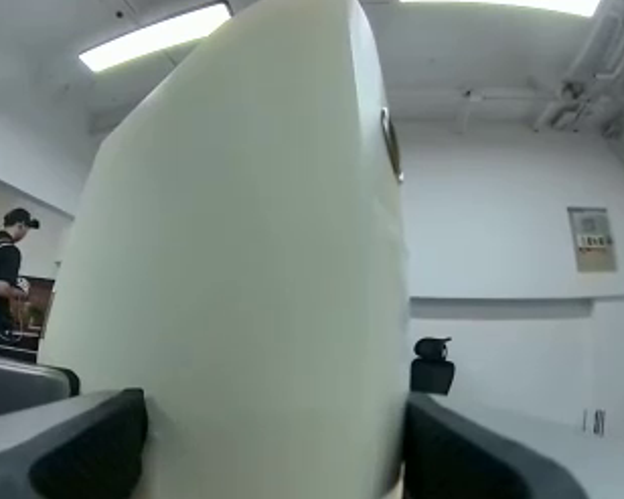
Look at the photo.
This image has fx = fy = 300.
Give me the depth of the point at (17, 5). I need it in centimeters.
roughly 134.3 cm

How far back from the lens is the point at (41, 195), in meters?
roughly 2.271 m

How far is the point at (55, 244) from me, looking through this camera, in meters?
roughly 2.830 m

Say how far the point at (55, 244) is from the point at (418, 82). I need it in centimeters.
roughly 421.3 cm

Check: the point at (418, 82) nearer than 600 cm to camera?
yes

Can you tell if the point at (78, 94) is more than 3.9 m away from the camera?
no

